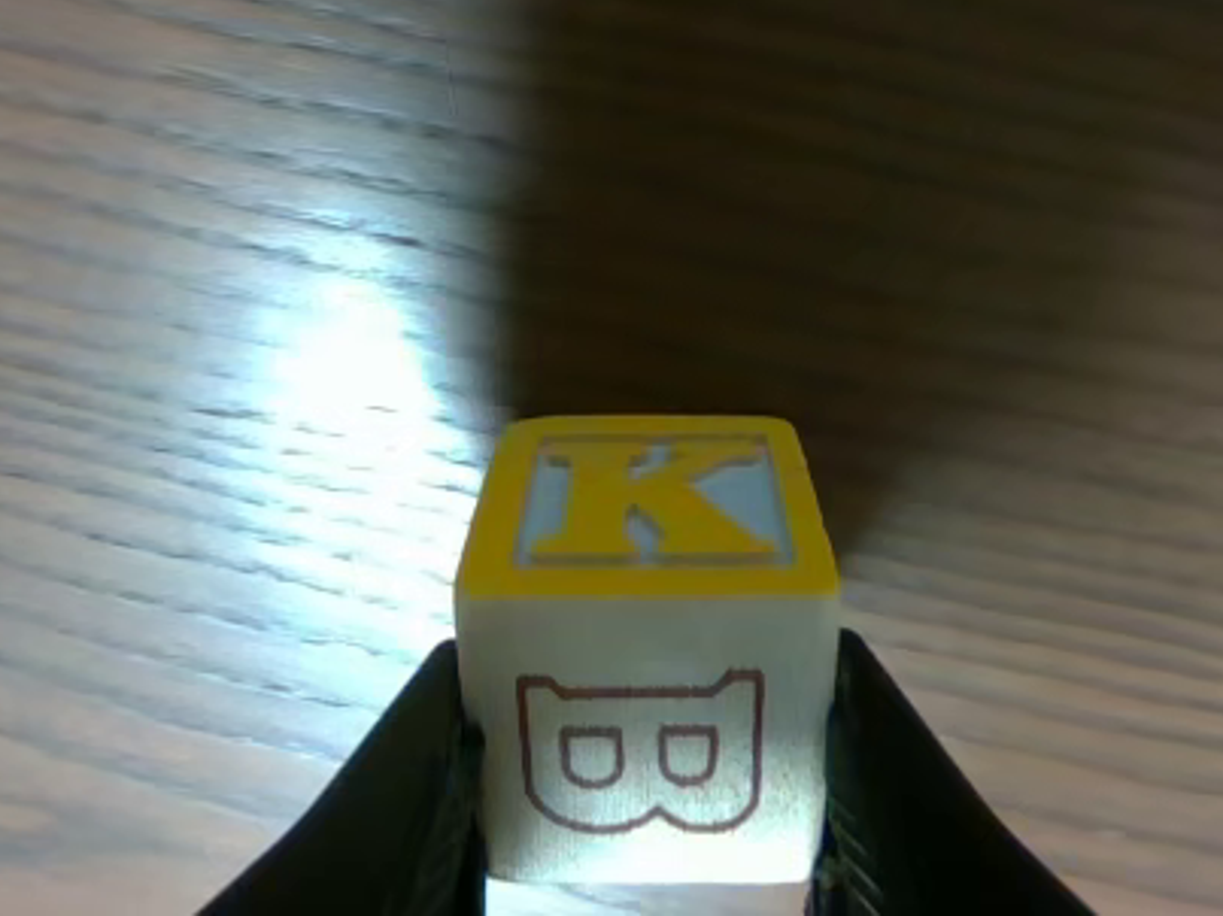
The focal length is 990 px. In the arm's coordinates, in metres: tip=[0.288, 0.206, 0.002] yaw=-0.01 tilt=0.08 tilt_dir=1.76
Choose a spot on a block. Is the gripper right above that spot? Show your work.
Block: at (650, 617)
Where the gripper would land: (629, 727)
Offset right in the picture ≈ 0.003 m
Offset up in the picture ≈ 0.023 m
Picture right, in the arm's axes = (cos(yaw), sin(yaw)) = (cos(-0.01), sin(-0.01)) = (1.000, -0.010)
Picture up, in the arm's axes = (-sin(yaw), cos(yaw)) = (0.010, 1.000)
Move = offset right · picture right + offset up · picture up = 0.003 · (1.000, -0.010) + 0.023 · (0.010, 1.000) = (0.003, 0.023) m
New position = tip + move = (0.288, 0.206) + (0.003, 0.023) = (0.291, 0.229) m
Distance to move = √(0.003² + 0.023²) = 0.023 m
Lined up (within 0.02 m)? 0.023 ≥ 0.02, so no
